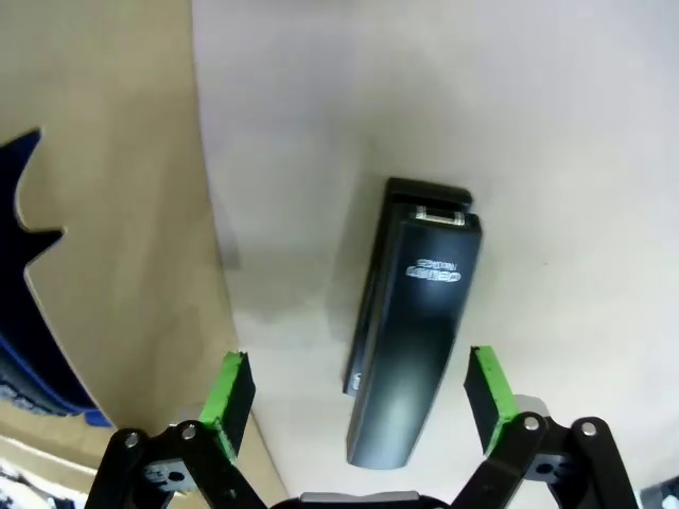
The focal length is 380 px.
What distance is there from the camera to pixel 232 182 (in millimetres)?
138

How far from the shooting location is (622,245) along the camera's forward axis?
0.144 meters

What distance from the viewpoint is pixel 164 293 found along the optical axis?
119 mm

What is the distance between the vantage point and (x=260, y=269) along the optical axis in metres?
0.160

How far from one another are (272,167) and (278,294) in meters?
0.058

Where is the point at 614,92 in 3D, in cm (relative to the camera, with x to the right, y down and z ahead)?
(10.3, -6.4, 10.9)

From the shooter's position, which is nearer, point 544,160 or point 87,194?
point 87,194

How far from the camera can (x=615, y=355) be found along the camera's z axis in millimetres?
184

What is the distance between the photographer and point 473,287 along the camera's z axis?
159 mm

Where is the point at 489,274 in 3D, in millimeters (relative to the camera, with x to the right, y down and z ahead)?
(64, 5, 156)

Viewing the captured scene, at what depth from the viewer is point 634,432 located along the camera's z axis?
239 millimetres

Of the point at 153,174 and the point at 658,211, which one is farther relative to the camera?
the point at 658,211

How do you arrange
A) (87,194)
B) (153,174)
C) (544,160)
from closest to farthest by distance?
1. (87,194)
2. (153,174)
3. (544,160)

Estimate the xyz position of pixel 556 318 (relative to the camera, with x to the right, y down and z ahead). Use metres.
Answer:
(0.107, 0.027, 0.169)

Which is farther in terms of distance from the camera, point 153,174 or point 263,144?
point 263,144

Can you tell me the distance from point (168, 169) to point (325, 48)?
2.49 inches

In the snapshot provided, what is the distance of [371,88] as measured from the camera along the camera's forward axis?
0.386 ft

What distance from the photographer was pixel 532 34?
102 mm

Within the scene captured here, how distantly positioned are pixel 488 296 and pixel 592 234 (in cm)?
5.5

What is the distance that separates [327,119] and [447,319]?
77mm

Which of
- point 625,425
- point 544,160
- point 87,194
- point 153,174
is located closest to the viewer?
point 87,194

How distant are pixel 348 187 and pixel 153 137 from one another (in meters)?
0.070

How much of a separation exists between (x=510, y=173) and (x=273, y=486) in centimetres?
25.4
